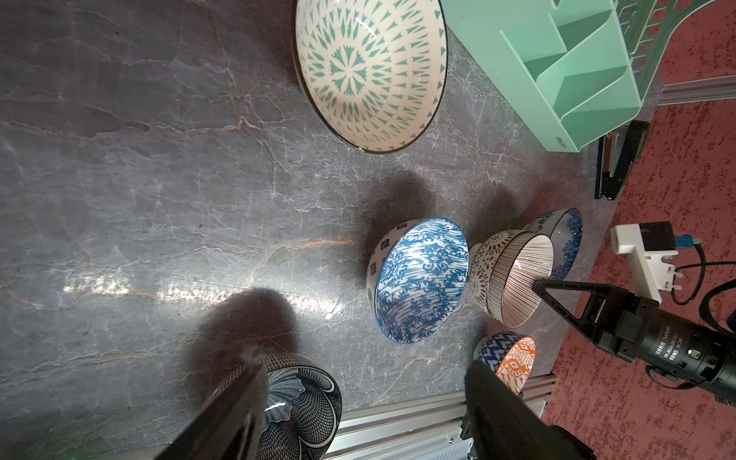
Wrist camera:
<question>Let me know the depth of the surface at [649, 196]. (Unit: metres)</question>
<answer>roughly 0.641 m</answer>
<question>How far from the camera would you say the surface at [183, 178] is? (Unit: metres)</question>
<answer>roughly 0.174 m</answer>
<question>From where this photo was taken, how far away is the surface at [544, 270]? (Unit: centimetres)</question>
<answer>roughly 34.8 cm</answer>
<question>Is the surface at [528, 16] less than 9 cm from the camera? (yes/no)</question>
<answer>no</answer>
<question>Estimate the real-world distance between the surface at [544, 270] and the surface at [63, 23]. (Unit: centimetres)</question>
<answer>roughly 47.6 cm</answer>
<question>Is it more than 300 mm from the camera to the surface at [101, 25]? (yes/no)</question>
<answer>no</answer>
